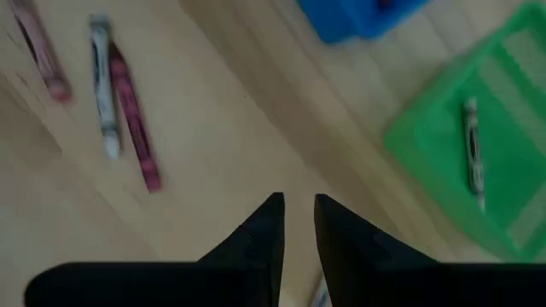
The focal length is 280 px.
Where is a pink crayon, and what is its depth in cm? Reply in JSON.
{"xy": [122, 81], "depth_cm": 16.4}
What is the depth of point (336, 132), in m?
0.196
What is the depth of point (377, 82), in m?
0.201
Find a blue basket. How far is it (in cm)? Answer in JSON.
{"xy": [342, 18], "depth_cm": 14.2}
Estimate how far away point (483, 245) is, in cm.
20.1
